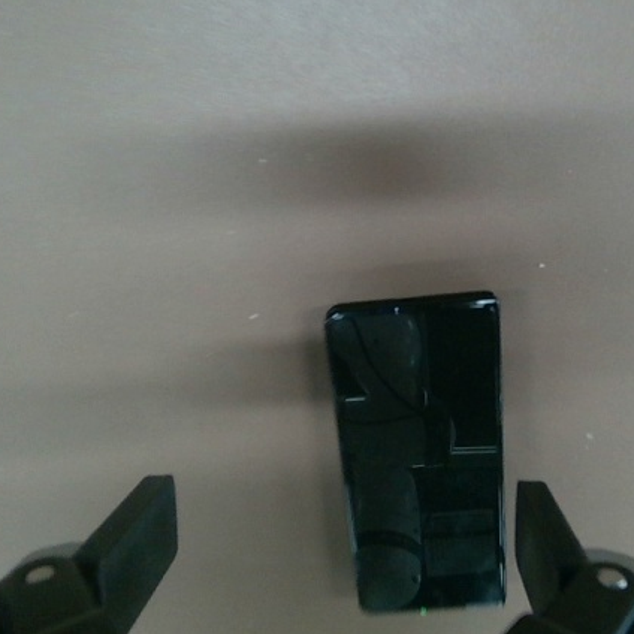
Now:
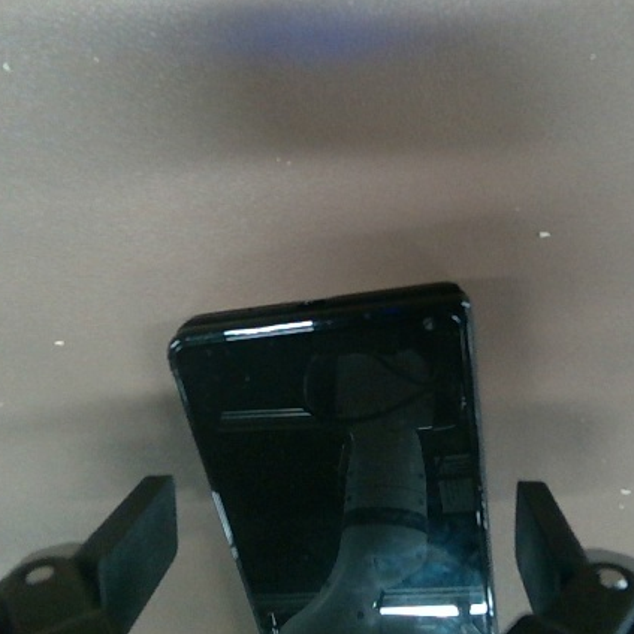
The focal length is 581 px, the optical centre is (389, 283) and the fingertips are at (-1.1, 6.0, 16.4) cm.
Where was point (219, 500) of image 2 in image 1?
[338, 436]
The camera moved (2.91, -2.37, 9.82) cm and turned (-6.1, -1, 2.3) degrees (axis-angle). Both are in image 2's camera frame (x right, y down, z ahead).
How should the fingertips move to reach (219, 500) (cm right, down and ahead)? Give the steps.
Match in image 1: (338, 436)
Lens distortion: small
Without the rotation = (338, 436) rotated by (6.1, 1, -2.3) degrees = (354, 373)
Shift in x = 354 − 219 = 135 px
Pixels from centre = 354 − 389 = -35 px
Depth = (focal length × move right − pixels from centre × move ahead) ÷ shift = (581 × 2.91 − (-35) × 9.82) ÷ 135 = (1690.71 − (-343.7)) ÷ 135 = 2034.41 ÷ 135 = 15.1 cm
Right of the camera = (x − centre x) × depth ÷ focal length = (219 − 389) × 15.1 ÷ 581 = -4.4 cm
Down from the camera = (y − centre y) × depth ÷ focal length = (500 − 283) × 15.1 ÷ 581 = 5.6 cm
Offset = (right, down, depth) − fingertips = (-4.4, 5.6, 15.1) − (-1.1, 6.0, 16.4) = (-3.3, -0.4, -1.3) cm
If I closed now, would that point be between the fingertips? maybe
